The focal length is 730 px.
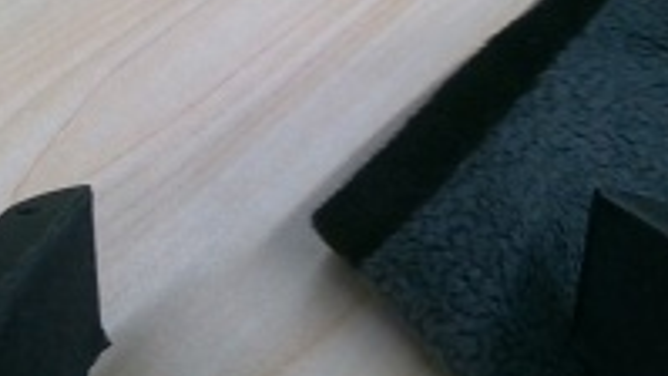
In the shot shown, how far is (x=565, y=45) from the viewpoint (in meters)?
0.14

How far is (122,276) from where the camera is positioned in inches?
4.64

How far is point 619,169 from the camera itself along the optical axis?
11.6 centimetres

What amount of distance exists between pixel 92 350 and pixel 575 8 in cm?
11.0

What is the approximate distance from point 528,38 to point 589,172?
1.32 inches

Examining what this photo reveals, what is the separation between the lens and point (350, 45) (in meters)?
0.15

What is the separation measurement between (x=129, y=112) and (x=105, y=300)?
0.123ft

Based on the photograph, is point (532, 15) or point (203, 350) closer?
point (203, 350)

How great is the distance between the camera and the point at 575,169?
115mm

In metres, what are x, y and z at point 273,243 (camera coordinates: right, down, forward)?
(-0.011, 0.009, 0.124)

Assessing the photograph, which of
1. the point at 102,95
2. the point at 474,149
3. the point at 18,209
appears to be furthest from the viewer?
the point at 102,95

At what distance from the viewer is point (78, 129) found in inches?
5.16

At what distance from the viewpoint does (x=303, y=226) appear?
0.415ft

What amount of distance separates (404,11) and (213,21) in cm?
4.0

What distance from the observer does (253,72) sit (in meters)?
0.14

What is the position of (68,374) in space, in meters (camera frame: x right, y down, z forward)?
(-0.031, 0.022, 0.083)

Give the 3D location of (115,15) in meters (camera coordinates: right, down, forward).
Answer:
(-0.045, -0.035, 0.146)

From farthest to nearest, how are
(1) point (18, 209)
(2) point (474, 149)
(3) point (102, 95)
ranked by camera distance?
1. (3) point (102, 95)
2. (2) point (474, 149)
3. (1) point (18, 209)

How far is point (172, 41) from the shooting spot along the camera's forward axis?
14.4cm

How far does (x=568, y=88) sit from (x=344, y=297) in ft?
0.17

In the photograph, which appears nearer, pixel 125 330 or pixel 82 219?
pixel 82 219

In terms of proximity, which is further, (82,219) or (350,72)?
(350,72)

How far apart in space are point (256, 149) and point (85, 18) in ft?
0.15
